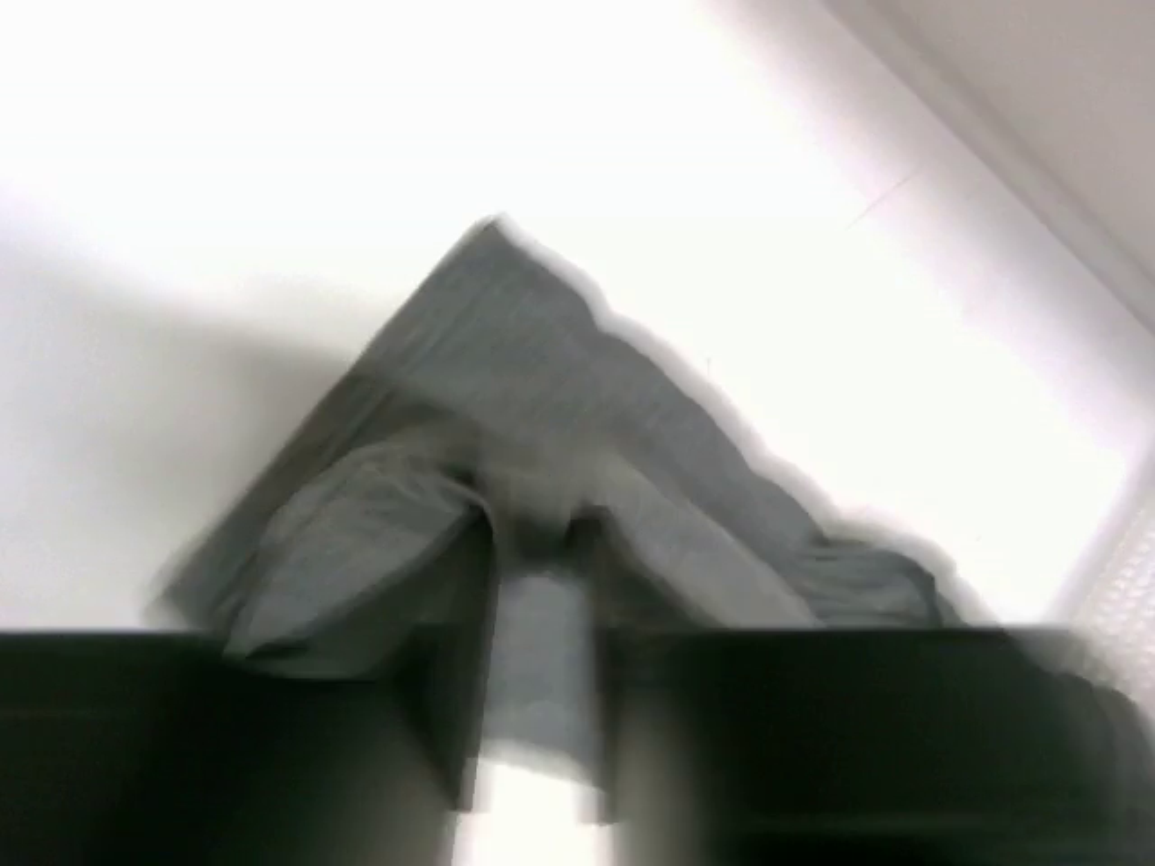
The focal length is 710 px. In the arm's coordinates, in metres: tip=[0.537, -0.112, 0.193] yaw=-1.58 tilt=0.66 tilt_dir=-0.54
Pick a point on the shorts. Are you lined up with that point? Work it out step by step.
Shorts: pixel (542, 397)
Spot straight below the gripper: (409, 361)
Error right in the image: about 0.056 m
Error up in the image: about -0.020 m
Image right, in the arm's axes = (cos(yaw), sin(yaw)) = (cos(-1.58), sin(-1.58)) = (-0.009, -1.000)
Image up, in the arm's axes = (-sin(yaw), cos(yaw)) = (1.000, -0.009)
Move = error right * image right + error up * image up = 0.056 * (-0.009, -1.000) + (-0.020) * (1.000, -0.009) = (-0.021, -0.056) m
Target = tip + move = (0.537, -0.112) + (-0.021, -0.056) = (0.516, -0.168) m
Distance to move = sqrt((-0.021)^2 + (-0.056)^2) = 0.060 m
Lined up (within 0.02 m)? 0.060 >= 0.02, so no
